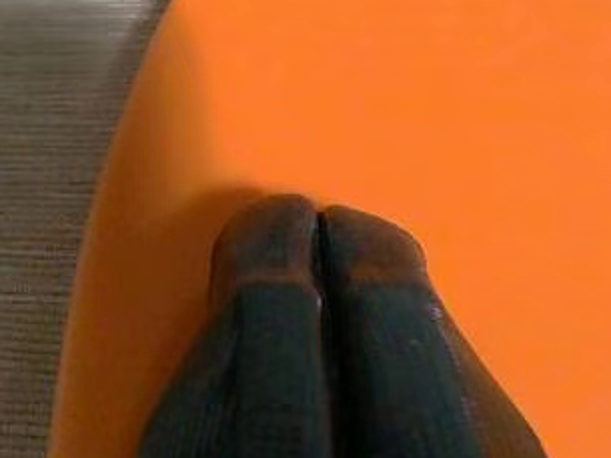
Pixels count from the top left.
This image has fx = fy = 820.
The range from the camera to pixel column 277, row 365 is 6.5 centimetres.
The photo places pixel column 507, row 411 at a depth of 6.8 centimetres.
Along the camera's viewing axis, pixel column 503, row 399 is 7.0 centimetres out.
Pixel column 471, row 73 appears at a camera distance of 12.6 centimetres.
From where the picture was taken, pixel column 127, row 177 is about 11.9 centimetres away.
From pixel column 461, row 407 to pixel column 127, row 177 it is 7.1 centimetres.
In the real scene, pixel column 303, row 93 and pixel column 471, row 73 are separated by 2.6 centimetres, point to point.
